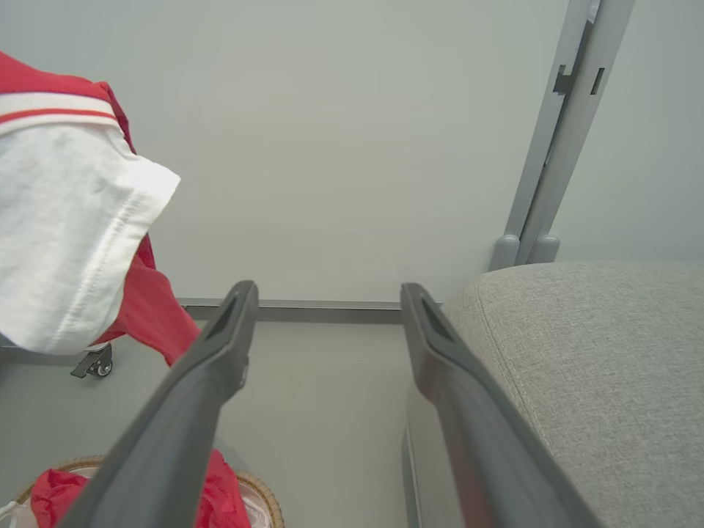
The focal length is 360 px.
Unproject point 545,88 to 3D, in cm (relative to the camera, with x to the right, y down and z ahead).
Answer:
(27.4, -24.9, 53.2)

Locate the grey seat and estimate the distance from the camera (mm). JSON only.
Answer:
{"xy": [638, 367], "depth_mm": 260}

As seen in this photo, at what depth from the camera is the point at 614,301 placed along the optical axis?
0.320 metres

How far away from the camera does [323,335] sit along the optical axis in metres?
0.759

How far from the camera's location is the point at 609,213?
63.6 cm

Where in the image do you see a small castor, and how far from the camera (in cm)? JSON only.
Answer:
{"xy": [97, 364], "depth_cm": 61.3}

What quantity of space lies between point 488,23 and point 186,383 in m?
0.577

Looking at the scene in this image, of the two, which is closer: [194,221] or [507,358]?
[507,358]

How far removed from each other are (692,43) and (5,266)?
2.538ft

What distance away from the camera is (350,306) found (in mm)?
743

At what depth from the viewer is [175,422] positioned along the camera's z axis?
62 millimetres

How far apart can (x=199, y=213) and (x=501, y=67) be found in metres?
0.522

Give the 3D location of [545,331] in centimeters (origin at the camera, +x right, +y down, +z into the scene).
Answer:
(15.5, 5.5, 30.4)

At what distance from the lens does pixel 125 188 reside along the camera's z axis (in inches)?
7.22

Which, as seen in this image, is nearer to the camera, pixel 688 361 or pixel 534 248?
pixel 688 361

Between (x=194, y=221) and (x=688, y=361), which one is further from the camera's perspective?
(x=194, y=221)

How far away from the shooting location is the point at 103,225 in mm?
177

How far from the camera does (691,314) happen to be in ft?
0.987

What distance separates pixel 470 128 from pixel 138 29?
1.620ft
